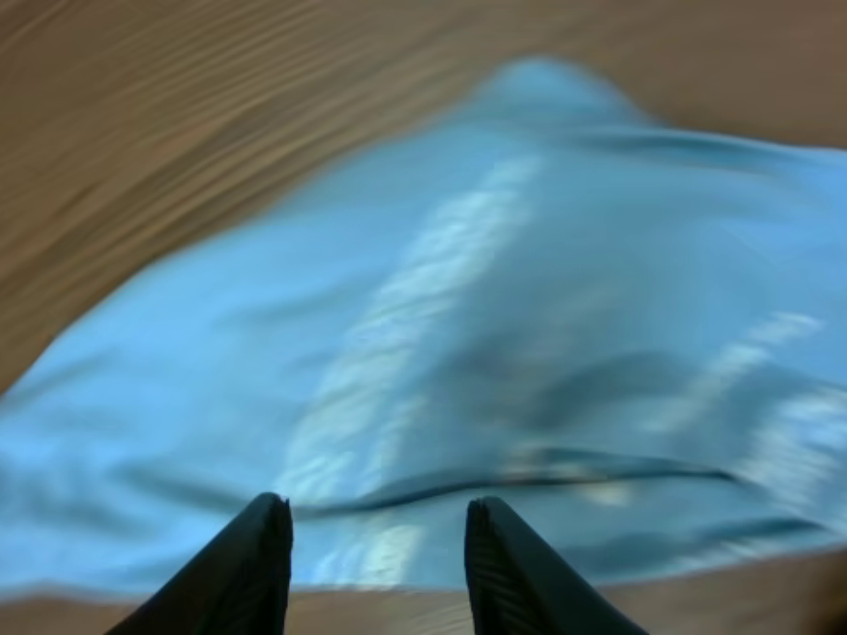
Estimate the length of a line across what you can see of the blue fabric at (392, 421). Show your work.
Actual size ≈ 20.2 cm
Opposite edges: (373, 149), (404, 584)
Size in pixels = √((404 - 373)² + (584 - 149)²) = 436 px
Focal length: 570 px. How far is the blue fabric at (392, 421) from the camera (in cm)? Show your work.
Distance from the camera = focal length · actual size / size in pixels = 570 · 20.2 / 436 = 26.4 cm
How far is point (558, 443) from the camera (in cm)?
25.2
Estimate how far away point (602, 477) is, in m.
0.250
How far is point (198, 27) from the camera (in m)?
0.267
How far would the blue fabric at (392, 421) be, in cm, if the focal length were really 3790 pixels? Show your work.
Distance from the camera = focal length · actual size / size in pixels = 3790 · 20.2 / 436 = 175.6 cm
